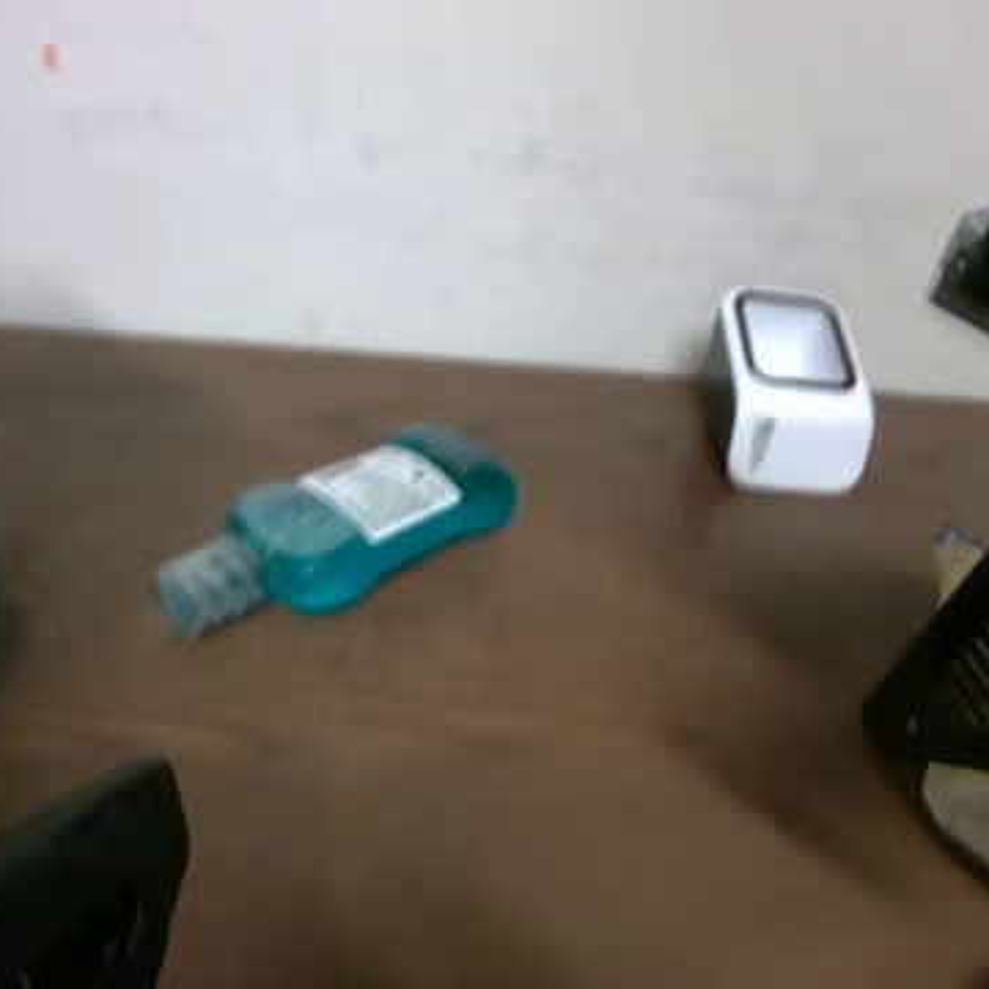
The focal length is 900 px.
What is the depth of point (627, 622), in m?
0.434
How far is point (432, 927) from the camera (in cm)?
29.3
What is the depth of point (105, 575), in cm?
40.4
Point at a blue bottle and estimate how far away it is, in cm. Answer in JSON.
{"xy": [328, 531], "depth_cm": 40.0}
